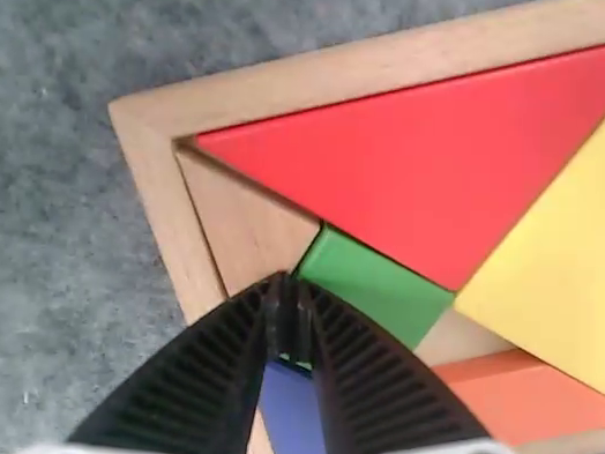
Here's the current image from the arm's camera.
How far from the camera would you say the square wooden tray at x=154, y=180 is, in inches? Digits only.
4.5
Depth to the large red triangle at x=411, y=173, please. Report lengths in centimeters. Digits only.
11.3
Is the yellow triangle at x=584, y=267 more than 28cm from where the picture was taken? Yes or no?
no
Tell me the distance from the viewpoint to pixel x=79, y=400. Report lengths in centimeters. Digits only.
14.7
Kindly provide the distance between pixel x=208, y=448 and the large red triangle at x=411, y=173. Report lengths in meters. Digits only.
0.067
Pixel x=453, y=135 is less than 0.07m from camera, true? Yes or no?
no
